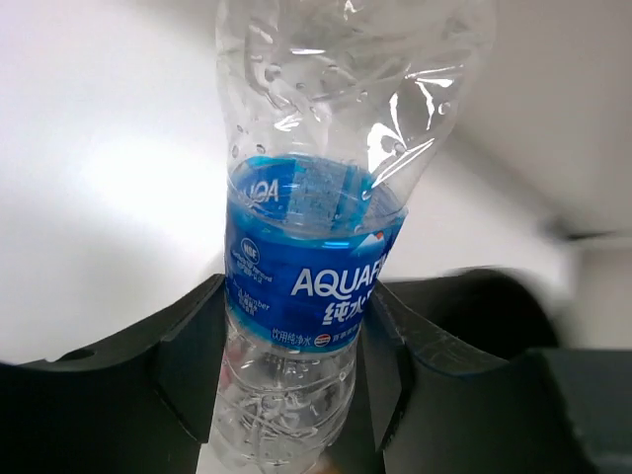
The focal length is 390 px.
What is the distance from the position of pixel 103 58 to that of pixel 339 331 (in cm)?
46.5

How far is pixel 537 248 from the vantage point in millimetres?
847

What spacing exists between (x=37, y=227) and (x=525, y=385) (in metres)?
0.470

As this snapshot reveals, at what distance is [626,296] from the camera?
0.774m

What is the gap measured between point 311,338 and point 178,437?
46 millimetres

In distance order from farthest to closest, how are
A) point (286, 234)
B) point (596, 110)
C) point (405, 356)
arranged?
1. point (596, 110)
2. point (286, 234)
3. point (405, 356)

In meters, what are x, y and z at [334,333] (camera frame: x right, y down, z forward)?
(0.008, 0.029, 0.121)

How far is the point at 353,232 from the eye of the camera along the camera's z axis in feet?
0.338

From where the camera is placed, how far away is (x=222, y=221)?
1.630 feet

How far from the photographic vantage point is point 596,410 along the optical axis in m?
0.032

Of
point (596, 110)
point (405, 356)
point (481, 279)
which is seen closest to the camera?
point (405, 356)

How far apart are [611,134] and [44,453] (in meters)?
0.664

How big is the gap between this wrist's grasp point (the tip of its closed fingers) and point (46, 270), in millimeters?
365

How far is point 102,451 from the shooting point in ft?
0.206

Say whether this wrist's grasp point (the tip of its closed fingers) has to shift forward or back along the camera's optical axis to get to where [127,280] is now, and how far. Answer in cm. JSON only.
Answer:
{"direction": "forward", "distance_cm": 28.7}

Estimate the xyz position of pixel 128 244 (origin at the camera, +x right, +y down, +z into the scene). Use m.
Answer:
(-0.205, 0.004, 0.440)

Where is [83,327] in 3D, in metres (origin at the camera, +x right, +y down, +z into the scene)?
(-0.240, 0.093, 0.410)

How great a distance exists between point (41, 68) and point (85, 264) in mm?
213

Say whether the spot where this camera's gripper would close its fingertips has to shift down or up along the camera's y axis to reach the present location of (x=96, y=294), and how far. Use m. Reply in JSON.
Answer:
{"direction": "down", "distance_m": 0.042}

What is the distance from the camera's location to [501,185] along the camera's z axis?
72.8 cm

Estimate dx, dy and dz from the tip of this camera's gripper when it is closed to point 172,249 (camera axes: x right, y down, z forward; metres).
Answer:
(-0.158, -0.006, 0.314)

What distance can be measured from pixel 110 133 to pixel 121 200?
7.7 centimetres

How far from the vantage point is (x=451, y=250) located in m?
0.707

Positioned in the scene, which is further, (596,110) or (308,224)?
(596,110)

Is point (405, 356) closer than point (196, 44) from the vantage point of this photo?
Yes

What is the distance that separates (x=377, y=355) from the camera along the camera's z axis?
0.109m
